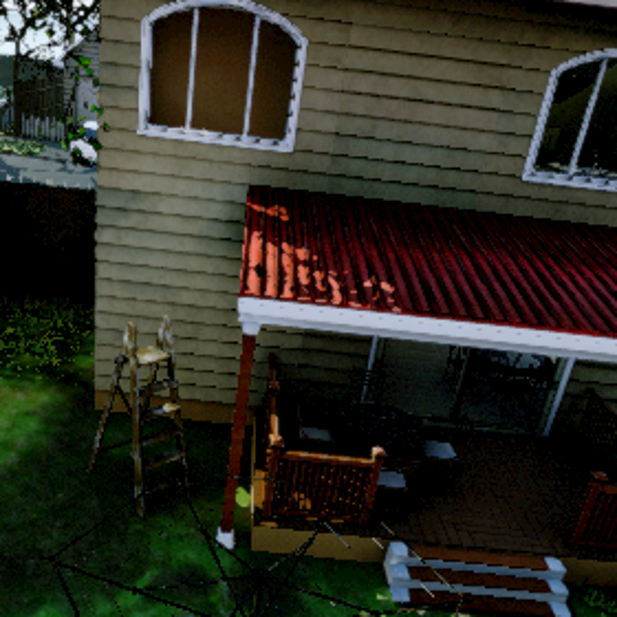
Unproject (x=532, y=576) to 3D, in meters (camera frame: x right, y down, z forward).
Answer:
(2.55, 3.10, 8.03)

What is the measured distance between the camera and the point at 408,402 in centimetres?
1156

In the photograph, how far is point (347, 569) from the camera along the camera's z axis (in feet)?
25.9

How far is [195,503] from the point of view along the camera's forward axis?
8.63 metres

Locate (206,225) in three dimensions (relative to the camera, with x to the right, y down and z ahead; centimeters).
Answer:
(-142, -107, 968)

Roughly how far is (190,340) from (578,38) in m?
6.20

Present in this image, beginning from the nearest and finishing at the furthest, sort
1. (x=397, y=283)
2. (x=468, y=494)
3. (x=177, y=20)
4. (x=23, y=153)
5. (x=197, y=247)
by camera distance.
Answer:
(x=397, y=283) < (x=468, y=494) < (x=197, y=247) < (x=177, y=20) < (x=23, y=153)

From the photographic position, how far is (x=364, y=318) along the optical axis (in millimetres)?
6850

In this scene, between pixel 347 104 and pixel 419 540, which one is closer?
pixel 419 540

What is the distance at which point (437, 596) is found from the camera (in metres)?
7.68

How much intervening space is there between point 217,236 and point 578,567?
6.15 m

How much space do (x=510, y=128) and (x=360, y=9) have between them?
7.83 feet

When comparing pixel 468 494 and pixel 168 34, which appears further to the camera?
pixel 168 34

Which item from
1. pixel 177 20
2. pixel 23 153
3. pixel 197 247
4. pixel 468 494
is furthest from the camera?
pixel 23 153

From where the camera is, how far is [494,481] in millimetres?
9582

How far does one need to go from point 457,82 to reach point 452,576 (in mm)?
5964

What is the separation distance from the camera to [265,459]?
8936 millimetres

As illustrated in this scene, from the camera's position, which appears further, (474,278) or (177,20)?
(177,20)

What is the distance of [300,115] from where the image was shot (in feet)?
30.6

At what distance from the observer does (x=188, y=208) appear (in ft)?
31.5

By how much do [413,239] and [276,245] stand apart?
5.87 feet

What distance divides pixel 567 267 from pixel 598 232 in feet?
5.36

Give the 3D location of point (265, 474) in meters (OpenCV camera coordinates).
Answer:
(-0.55, 2.09, 8.56)
